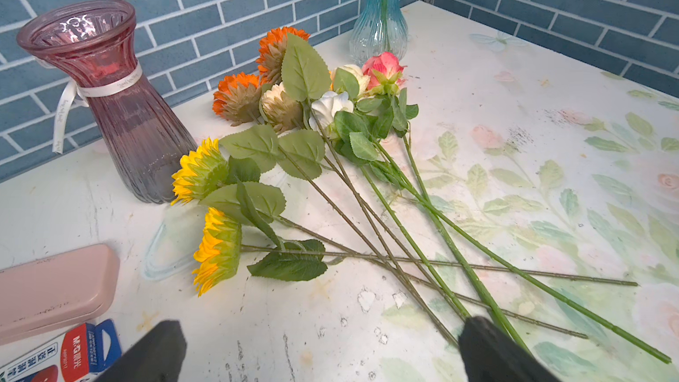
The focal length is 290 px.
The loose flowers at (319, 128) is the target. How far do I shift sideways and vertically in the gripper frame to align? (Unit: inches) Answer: To line the gripper up with the loose flowers at (319, 128) in its own frame, it should move 0.1 in left and 2.7 in down.
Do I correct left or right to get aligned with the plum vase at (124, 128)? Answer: That's left.
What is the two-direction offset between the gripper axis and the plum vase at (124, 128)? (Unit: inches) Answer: The sideways and vertical offset from the gripper's axis to the plum vase at (124, 128) is 8.6 in left and 1.3 in down.
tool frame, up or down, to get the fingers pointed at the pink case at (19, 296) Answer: In the tool frame, the vertical direction toward the pink case at (19, 296) is down.
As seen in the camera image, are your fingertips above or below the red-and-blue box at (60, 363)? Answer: The fingertips appear above the red-and-blue box at (60, 363) in the camera image.
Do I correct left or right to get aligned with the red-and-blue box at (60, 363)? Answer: That's left.
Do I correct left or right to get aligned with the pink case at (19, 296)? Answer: That's left.
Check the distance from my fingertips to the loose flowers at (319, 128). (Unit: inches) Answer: About 13.2 in from the loose flowers at (319, 128).
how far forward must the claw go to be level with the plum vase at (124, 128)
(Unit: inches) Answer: Around 9.5 in forward.
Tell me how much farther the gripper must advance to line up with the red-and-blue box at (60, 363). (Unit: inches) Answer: 3.8 in along the approach axis.
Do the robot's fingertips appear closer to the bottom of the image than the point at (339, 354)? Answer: No.
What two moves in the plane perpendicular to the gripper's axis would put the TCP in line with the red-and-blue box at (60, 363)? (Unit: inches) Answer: Move the gripper 9.4 in left and 7.5 in down.
